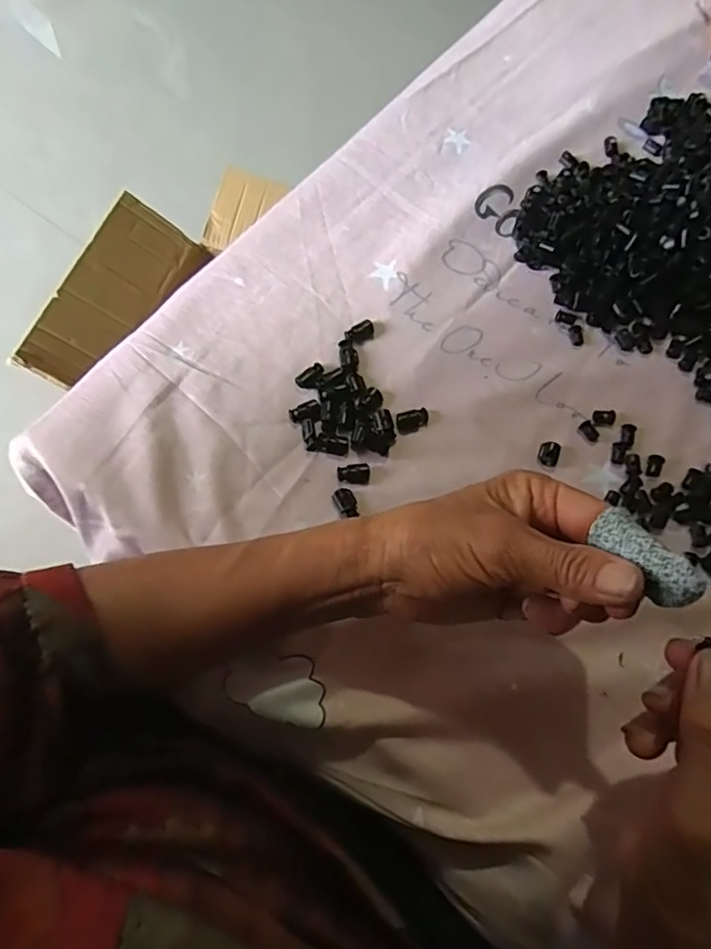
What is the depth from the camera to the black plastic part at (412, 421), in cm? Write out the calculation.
Opposite edges: (395, 426), (429, 416)
Actual size across the view: about 2.4 cm
Apparent size = sqrt((429 - 395)^2 + (426 - 416)^2) = 35 px
Focal length: about 560 px
Depth = focal length * actual size / apparent size = 560 * 2.4 / 35 = 38.4 cm
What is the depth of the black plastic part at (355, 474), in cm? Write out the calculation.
Opposite edges: (336, 474), (370, 474)
Actual size across the view: about 2.2 cm
Apparent size = 370 - 336 = 34 px
Depth = focal length * actual size / apparent size = 560 * 2.2 / 34 = 36.2 cm
